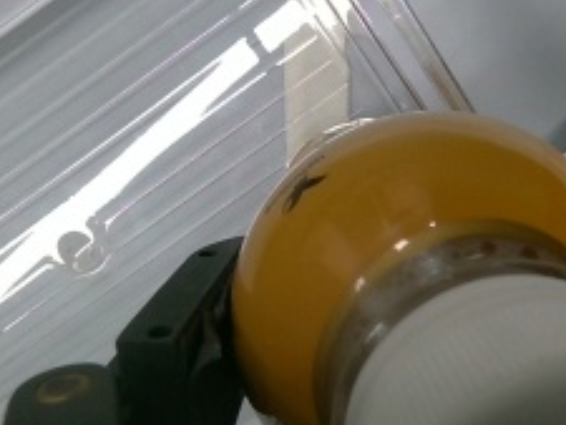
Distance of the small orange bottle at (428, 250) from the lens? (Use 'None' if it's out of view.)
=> ~67 mm.
